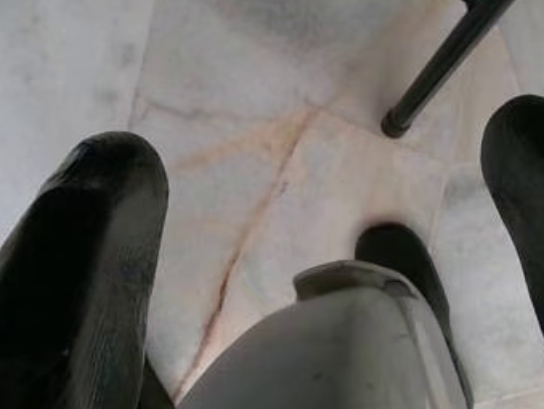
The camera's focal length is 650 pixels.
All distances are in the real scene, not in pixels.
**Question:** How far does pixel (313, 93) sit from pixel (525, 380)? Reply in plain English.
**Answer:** The distance from pixel (525, 380) to pixel (313, 93) is 31.4 cm.

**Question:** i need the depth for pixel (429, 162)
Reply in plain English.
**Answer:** Pixel (429, 162) sits 57.9 cm from the camera.

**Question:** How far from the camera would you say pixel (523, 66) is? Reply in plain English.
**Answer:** The distance from the camera to pixel (523, 66) is 56.0 cm.

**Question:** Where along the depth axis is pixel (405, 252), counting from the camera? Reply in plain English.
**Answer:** Pixel (405, 252) lies at roughly 56.7 cm from the camera.

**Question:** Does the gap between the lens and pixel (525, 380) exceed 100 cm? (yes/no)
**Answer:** no

